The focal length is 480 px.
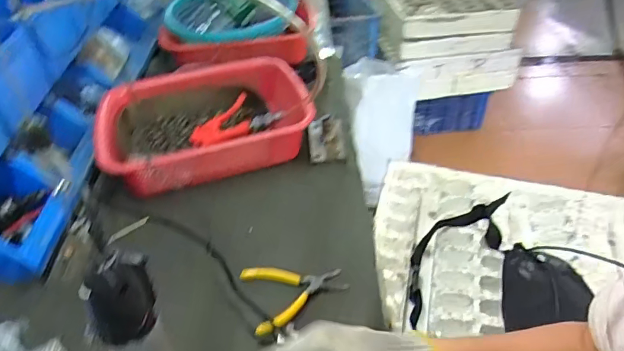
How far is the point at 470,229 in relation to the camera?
86.7 cm

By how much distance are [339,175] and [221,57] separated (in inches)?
17.45

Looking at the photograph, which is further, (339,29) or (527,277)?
(339,29)

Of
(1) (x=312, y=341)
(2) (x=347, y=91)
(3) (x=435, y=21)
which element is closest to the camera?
(1) (x=312, y=341)

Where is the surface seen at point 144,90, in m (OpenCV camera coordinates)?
(-0.311, -0.158, 0.881)

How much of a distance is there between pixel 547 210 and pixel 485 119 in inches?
61.12

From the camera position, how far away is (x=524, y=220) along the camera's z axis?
97.4cm

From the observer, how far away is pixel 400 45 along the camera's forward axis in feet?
6.21

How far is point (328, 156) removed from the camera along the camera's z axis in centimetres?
83.3

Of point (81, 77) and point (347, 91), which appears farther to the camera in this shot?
point (347, 91)

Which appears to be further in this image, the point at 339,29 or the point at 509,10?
the point at 509,10

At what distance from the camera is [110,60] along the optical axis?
39.98 inches

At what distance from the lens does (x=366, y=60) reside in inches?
73.99

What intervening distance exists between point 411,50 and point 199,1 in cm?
105.8

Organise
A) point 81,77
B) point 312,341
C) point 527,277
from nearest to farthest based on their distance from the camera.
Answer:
point 312,341 → point 527,277 → point 81,77

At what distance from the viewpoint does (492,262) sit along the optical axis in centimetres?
80.6

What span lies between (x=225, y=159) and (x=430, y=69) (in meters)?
1.36

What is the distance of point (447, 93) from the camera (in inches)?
81.53

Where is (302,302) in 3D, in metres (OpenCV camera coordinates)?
(-0.012, 0.160, 0.598)

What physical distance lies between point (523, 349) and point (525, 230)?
0.59 m

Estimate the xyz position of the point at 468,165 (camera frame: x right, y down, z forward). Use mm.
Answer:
(808, -53, 2448)

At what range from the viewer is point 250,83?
99.2 cm

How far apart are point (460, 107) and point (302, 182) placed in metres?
1.63
